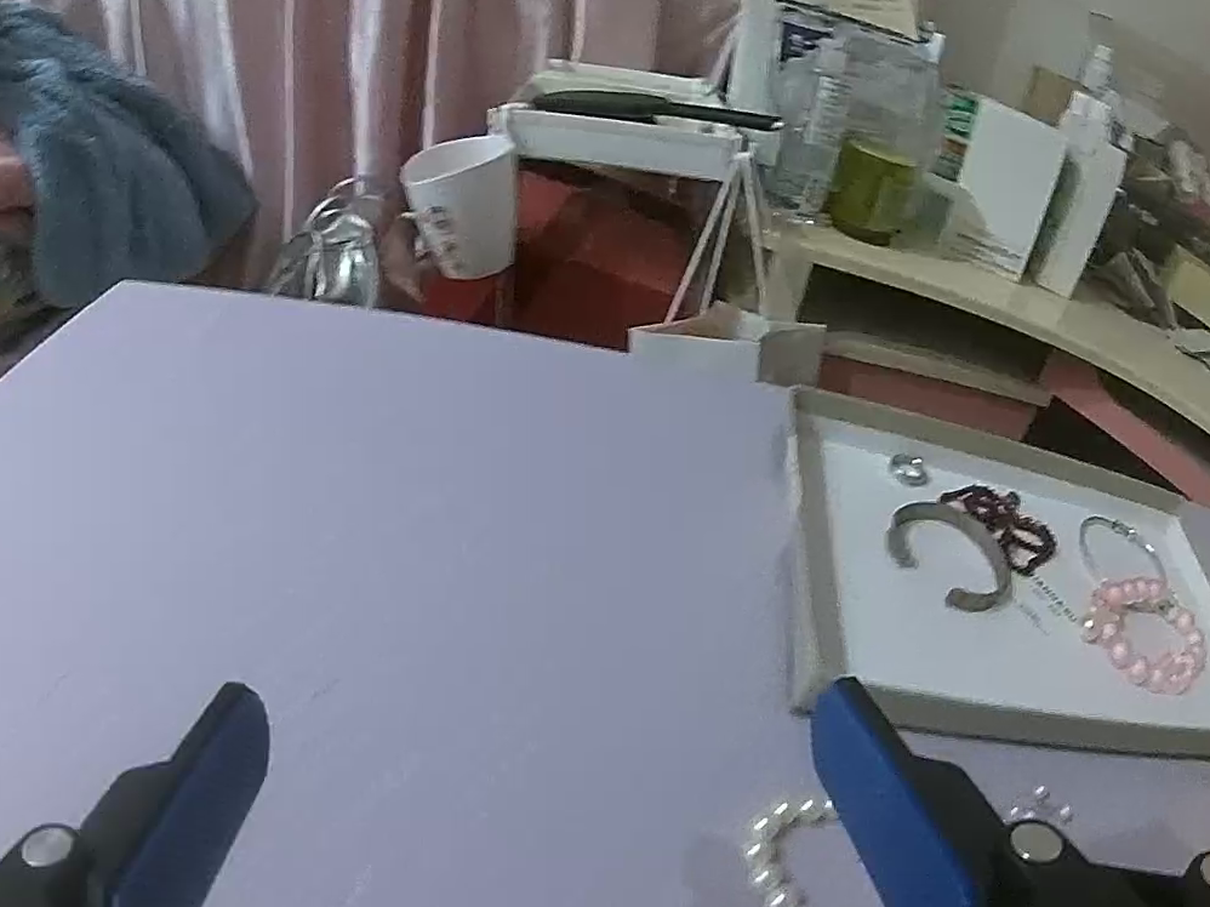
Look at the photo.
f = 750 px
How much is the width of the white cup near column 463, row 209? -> about 91 mm
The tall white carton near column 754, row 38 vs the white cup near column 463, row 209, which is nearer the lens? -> the white cup
